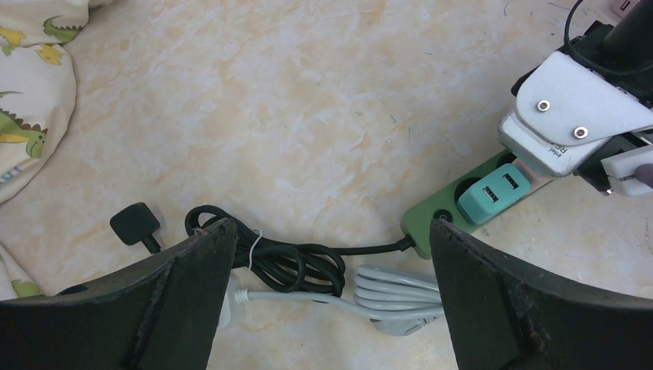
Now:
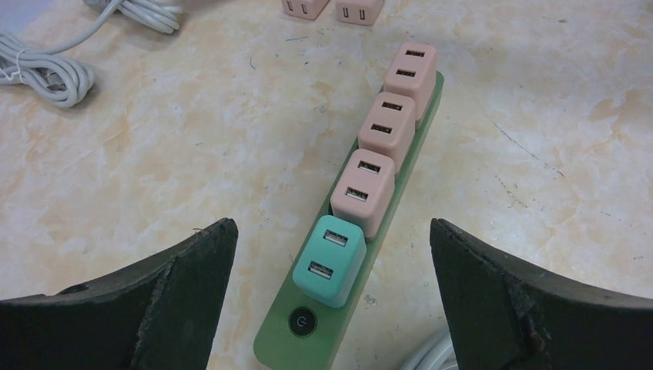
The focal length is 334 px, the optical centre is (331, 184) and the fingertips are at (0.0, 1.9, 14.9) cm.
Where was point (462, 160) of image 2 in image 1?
[627, 192]
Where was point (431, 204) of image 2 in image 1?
[575, 204]
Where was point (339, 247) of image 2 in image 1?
[510, 188]
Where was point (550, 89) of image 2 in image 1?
out of view
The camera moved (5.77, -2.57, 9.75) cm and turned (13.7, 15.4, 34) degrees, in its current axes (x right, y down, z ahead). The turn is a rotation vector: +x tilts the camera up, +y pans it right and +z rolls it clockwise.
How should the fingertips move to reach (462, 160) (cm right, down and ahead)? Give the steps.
Same point in image 1: (627, 192)
Lens distortion: small, but the parallax is too slight for a reliable depth
Depth by eye ≈ 26.6 cm
Right of the camera = (x − centre x) × depth / focal length = (462 − 331) × 26.6 / 334 = 10.4 cm
Down from the camera = (y − centre y) × depth / focal length = (160 − 184) × 26.6 / 334 = -1.9 cm
Offset = (right, down, depth) − fingertips = (10.4, -1.9, 26.6) − (0.0, 1.9, 14.9) = (10.4, -3.8, 11.7) cm
Is that point where the fingertips would close? no
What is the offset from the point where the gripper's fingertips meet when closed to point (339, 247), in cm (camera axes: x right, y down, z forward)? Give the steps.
Same point in image 1: (510, 188)
Lens distortion: small
Without the rotation = (510, 188) rotated by (-13.7, -15.4, -34) degrees = (408, 193)
Disparity in x = 408 − 339 = 69 px
Pixels from centre = 408 − 331 = 77 px
Depth = (focal length × move right − pixels from centre × move ahead) / disparity = (334 × 5.77 − 77 × 9.75) / 69 = (1927.18 − 750.75) / 69 = 1176.43 / 69 = 17.0 cm
Right of the camera = (x − centre x) × depth / focal length = (339 − 331) × 17.0 / 334 = 0.4 cm
Down from the camera = (y − centre y) × depth / focal length = (247 − 184) × 17.0 / 334 = 3.2 cm
Offset = (right, down, depth) − fingertips = (0.4, 3.2, 17.0) − (0.0, 1.9, 14.9) = (0.4, 1.3, 2.1) cm
Is that point where the fingertips would close? no
